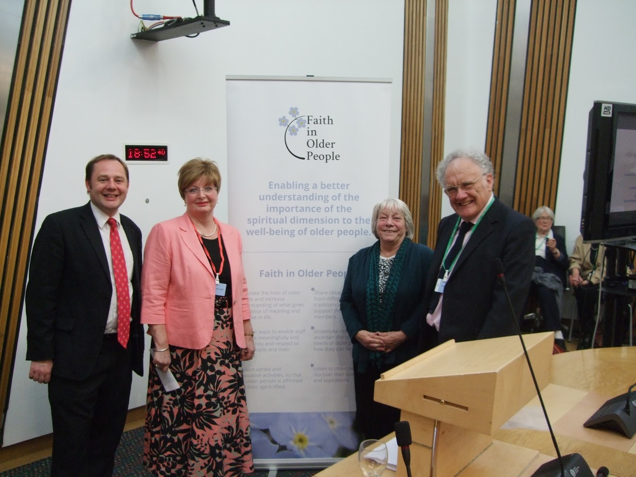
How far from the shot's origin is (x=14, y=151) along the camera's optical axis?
2818mm

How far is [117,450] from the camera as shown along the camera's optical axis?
3129 millimetres

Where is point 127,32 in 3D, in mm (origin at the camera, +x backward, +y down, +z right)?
(-3309, -1352, -1253)

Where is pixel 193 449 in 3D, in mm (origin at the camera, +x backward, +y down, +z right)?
(-2387, 1000, -589)

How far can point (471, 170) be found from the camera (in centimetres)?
207

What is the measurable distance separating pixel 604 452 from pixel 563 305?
4.26 metres

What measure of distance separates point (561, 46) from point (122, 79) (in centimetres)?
428

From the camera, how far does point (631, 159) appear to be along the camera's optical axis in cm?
211

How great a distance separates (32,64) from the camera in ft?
9.36

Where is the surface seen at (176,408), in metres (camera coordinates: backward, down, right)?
(-2.39, 0.81, -0.67)

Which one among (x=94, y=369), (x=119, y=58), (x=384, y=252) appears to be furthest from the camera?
(x=119, y=58)

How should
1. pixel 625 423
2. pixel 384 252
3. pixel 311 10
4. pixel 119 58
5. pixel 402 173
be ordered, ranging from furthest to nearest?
pixel 402 173 > pixel 311 10 > pixel 119 58 > pixel 384 252 > pixel 625 423

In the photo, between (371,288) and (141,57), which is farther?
(141,57)

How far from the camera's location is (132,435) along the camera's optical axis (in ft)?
11.0

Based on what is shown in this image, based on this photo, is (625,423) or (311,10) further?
(311,10)

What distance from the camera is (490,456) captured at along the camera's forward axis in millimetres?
1384

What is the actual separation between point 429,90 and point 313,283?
3123 mm

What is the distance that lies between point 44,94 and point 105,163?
3.51 ft

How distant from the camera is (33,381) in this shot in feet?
9.74

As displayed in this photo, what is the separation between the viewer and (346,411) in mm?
2840

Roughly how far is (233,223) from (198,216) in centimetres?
32

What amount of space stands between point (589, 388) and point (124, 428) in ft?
9.42

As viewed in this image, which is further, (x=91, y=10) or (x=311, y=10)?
(x=311, y=10)
